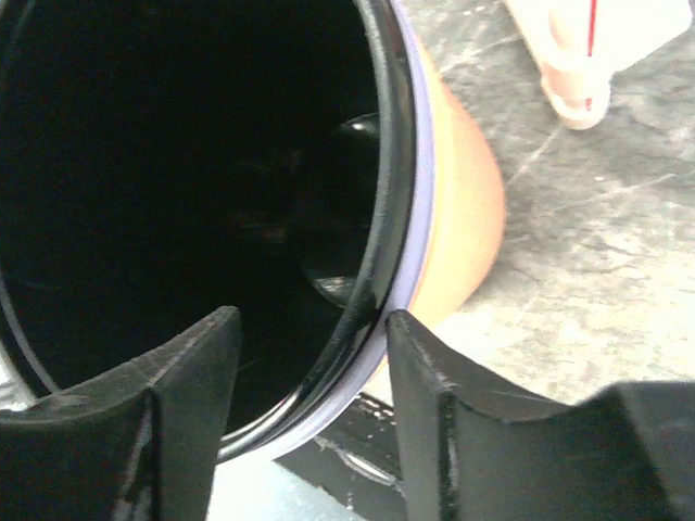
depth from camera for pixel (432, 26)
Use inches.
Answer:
Roughly 16.6 inches
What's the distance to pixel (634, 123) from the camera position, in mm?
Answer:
Roughly 356 millimetres
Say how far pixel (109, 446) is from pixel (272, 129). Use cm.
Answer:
Roughly 29.8 centimetres
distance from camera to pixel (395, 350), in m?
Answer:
Roughly 0.119 metres
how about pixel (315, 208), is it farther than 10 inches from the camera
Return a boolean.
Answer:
True
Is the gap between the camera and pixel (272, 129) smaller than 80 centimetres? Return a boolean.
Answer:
True
